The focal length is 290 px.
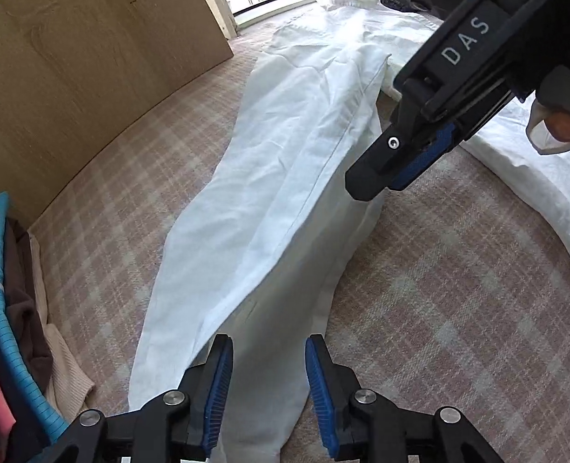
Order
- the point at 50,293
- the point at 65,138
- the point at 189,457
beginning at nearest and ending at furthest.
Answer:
1. the point at 189,457
2. the point at 50,293
3. the point at 65,138

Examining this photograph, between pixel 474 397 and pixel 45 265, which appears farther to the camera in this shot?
pixel 45 265

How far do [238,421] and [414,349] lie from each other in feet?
0.35

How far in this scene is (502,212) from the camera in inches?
6.41

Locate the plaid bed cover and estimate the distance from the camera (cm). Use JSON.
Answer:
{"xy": [435, 301], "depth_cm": 15.0}

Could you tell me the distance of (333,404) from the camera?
71 millimetres

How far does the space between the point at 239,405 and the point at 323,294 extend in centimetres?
7.8

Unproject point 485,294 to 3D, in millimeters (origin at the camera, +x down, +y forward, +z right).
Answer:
(35, 143, 126)

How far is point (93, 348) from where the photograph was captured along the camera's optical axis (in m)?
0.18

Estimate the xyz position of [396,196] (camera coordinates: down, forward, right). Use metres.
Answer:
(-0.026, 0.187, 0.077)

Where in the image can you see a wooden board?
(39, 68)

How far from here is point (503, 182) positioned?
17.1 cm

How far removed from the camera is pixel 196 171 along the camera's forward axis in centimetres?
24.2

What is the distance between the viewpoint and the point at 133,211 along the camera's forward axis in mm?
247

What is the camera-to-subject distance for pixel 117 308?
0.20 meters

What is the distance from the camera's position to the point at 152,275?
0.669 ft

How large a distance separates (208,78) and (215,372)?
0.37 meters

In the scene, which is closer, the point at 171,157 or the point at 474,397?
the point at 474,397

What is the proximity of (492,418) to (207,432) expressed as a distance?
161mm
